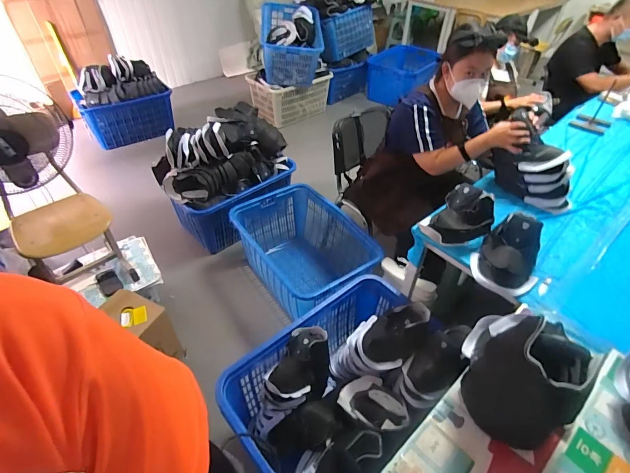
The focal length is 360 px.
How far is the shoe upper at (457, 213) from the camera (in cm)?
119.3
